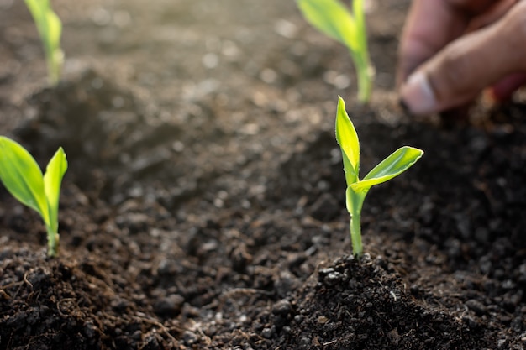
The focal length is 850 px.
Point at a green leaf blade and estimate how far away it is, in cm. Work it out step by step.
Position in the image: (348, 143)
Opposite edges: (339, 96), (354, 182)
Span in the image = √((354 − 339)² + (182 − 96)²) = 87 px
Actual span ≈ 2.6 cm
Depth = focal length × actual span ÷ span in the image = 850 × 2.6 ÷ 87 = 25.4 cm
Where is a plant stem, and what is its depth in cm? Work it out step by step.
Position in the image: (355, 234)
Opposite edges: (354, 212), (357, 255)
Span in the image = √((357 − 354)² + (255 − 212)²) = 43 px
Actual span ≈ 1.4 cm
Depth = focal length × actual span ÷ span in the image = 850 × 1.4 ÷ 43 = 27.7 cm
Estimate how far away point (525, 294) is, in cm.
29.2
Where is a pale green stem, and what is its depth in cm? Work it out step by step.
Position in the image: (355, 218)
Opposite edges: (349, 187), (356, 255)
Span in the image = √((356 − 349)² + (255 − 187)²) = 68 px
Actual span ≈ 2.1 cm
Depth = focal length × actual span ÷ span in the image = 850 × 2.1 ÷ 68 = 26.2 cm
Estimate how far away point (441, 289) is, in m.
0.28
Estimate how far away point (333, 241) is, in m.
0.30
